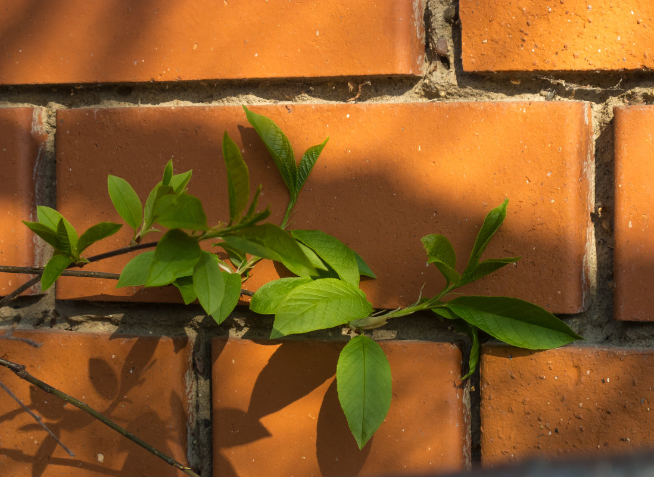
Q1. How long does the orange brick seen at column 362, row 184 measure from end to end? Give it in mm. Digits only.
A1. 251

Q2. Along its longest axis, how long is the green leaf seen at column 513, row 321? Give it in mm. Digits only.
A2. 63

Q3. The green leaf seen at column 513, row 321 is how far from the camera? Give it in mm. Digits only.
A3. 297

